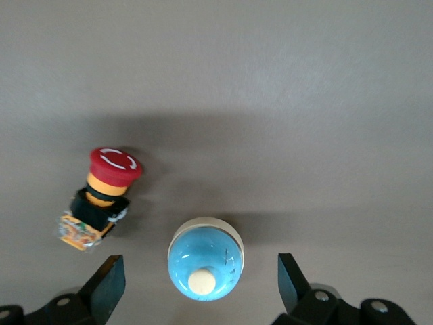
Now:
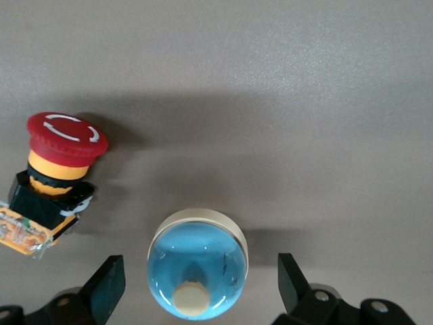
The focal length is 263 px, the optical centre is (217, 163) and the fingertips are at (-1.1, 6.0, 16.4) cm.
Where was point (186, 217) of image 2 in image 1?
[197, 223]
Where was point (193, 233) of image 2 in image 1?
[202, 235]
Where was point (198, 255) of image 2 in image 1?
[207, 251]
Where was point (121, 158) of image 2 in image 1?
[150, 179]
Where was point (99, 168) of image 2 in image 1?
[133, 187]
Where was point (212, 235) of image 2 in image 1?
[216, 237]
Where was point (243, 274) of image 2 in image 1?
[240, 265]
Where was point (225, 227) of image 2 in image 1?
[226, 231]
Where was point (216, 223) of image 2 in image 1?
[219, 228]
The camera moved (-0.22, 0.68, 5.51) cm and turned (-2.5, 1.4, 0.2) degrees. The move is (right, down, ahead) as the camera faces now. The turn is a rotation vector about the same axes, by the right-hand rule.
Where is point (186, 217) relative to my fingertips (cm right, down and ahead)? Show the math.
In image 1: (197, 223)
Lens distortion: small
Without the rotation = (197, 223) rotated by (2.5, -1.4, -0.2) degrees = (191, 211)
Disparity in y = 211 − 217 = -6 px, too small to triangulate
Estimated depth ≈ 15.9 cm
Right of the camera = (x − centre x) × depth / focal length = (186 − 217) × 15.9 / 263 = -1.9 cm
Down from the camera = (y − centre y) × depth / focal length = (217 − 163) × 15.9 / 263 = 3.3 cm
Offset = (right, down, depth) − fingertips = (-1.9, 3.3, 15.9) − (-1.1, 6.0, 16.4) = (-0.8, -2.7, -0.5) cm
Would closing now pinch that exact spot? no
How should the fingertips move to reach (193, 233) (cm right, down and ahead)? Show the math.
In image 1: (202, 235)
Lens distortion: small
Without the rotation = (202, 235) rotated by (2.5, -1.4, -0.2) degrees = (196, 223)
Disparity in y = 223 − 233 = -10 px
Pixels from centre = 223 − 163 = 60 px
Depth = (focal length × move down − pixels from centre × move ahead) / disparity = (263 × 0.68 − 60 × 5.51) / (-10) = (178.84 − 330.6) / (-10) = -151.76 / (-10) = 15.2 cm
Right of the camera = (x − centre x) × depth / focal length = (193 − 217) × 15.2 / 263 = -1.4 cm
Down from the camera = (y − centre y) × depth / focal length = (233 − 163) × 15.2 / 263 = 4.0 cm
Offset = (right, down, depth) − fingertips = (-1.4, 4.0, 15.2) − (-1.1, 6.0, 16.4) = (-0.3, -2.0, -1.2) cm
Would closing now pinch that exact spot? no
